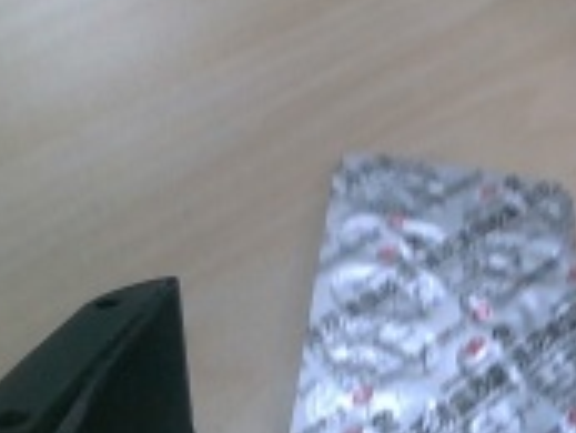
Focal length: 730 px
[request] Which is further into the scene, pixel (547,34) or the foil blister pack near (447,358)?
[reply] Pixel (547,34).
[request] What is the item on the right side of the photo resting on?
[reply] A light wooden surface
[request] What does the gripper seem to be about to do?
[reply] Possibly pick up the foil pack
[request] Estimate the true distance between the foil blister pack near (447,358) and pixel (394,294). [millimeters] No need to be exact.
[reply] 18 mm.
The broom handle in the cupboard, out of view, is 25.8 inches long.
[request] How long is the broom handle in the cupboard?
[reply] 25.8 inches
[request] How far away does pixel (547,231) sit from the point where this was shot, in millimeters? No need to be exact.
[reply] 159 mm.
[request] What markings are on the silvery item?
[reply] Dark blurry print with small red spots
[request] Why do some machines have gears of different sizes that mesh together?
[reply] Gears of different sizes let a machine trade turning speed for turning force, or the other way around.
